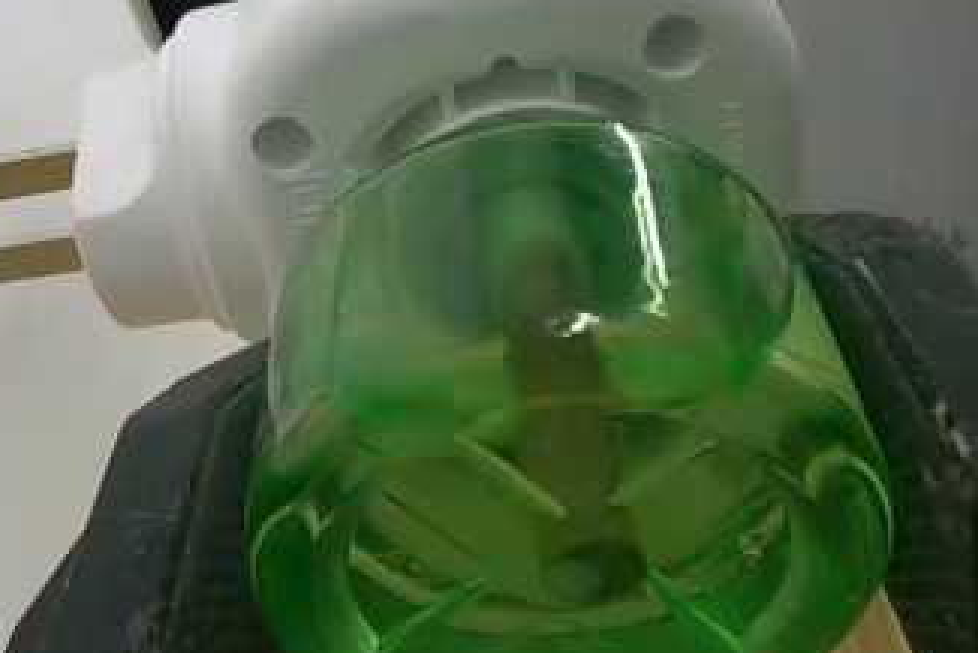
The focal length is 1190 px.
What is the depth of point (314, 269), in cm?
8.6
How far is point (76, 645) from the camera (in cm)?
6.5
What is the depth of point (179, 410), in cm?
8.4
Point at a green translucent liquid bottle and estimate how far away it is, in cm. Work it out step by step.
Location: (570, 498)
Endpoints: (250, 559), (824, 333)
Apparent size = √((824 − 250)² + (559 − 333)²) = 617 px
Actual size ≈ 4.0 cm
Depth = focal length × actual size ÷ apparent size = 1190 × 4.0 ÷ 617 = 7.7 cm
